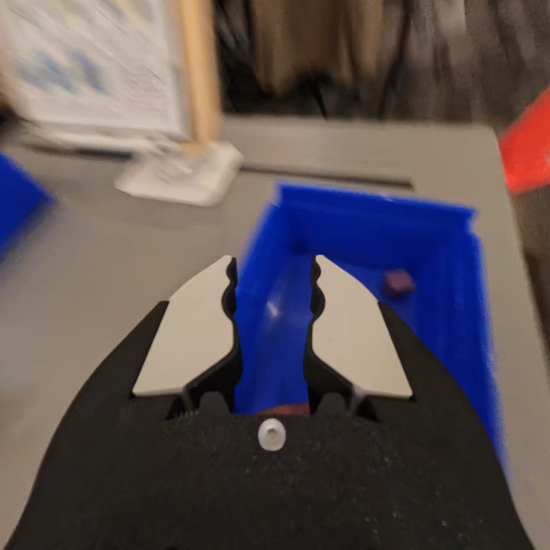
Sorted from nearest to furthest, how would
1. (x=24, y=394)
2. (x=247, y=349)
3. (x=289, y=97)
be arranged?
(x=247, y=349) → (x=24, y=394) → (x=289, y=97)

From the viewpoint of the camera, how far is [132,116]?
0.310 meters

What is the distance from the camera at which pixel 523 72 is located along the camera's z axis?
169.4 centimetres

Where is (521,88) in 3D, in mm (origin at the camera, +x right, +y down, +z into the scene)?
(1720, -1299, 1609)

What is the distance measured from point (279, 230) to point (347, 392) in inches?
10.16

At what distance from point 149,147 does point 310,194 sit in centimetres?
22.3

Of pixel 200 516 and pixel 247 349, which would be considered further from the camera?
pixel 247 349

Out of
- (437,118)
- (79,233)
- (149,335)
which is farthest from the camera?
(437,118)

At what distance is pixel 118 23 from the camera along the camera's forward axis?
0.259 m

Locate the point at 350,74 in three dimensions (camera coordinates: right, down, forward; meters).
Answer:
(0.422, -1.128, 1.295)

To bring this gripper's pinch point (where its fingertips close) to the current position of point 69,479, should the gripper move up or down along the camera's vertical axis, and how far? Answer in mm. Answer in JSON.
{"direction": "down", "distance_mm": 50}

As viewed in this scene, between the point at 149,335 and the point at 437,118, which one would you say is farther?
the point at 437,118

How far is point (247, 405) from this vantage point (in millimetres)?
265

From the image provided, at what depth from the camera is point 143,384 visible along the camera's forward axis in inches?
2.46

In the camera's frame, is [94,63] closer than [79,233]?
Yes

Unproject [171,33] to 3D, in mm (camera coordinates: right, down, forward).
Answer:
(-113, -262, 250)

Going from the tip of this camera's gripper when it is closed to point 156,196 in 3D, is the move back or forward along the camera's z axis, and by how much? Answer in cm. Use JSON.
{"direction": "forward", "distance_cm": 31.3}

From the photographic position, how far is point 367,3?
3.411ft

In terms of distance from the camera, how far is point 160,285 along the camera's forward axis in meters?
0.363

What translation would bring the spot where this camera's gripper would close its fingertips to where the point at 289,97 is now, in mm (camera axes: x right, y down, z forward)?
(116, -1410, 1700)

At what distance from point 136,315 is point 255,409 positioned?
0.221 meters

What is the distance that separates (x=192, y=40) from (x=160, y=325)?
322 mm

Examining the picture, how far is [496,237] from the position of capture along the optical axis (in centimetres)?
32.7

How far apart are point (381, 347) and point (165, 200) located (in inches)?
19.13

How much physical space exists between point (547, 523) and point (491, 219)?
1.110 ft

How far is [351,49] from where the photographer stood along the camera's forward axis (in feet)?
3.975

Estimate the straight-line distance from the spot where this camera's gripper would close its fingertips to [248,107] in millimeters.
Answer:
2184
